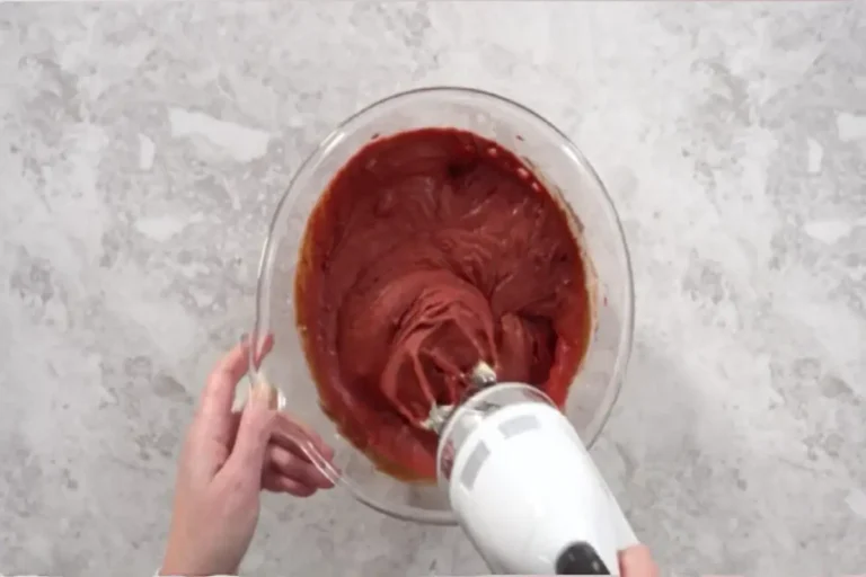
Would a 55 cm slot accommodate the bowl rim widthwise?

Yes.

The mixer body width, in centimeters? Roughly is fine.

Approx. 8 cm.

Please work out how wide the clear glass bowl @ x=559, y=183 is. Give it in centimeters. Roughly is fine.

Approx. 27 cm.

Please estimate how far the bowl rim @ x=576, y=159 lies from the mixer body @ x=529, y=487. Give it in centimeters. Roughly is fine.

Approx. 28 cm.

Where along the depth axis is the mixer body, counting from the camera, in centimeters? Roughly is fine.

Approx. 68 cm.

